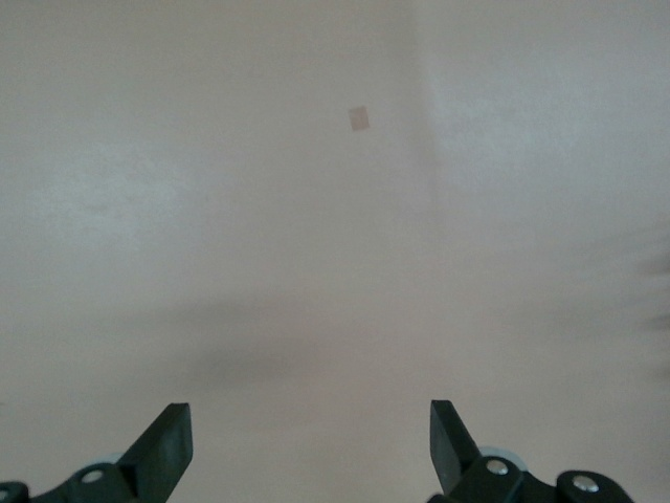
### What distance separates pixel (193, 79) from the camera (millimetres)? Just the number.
547

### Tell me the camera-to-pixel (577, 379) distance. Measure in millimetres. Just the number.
567

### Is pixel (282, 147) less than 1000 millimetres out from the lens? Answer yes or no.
yes

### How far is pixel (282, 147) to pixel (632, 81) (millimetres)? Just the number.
467

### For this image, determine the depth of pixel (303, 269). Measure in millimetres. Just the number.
568

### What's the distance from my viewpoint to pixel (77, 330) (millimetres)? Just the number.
591

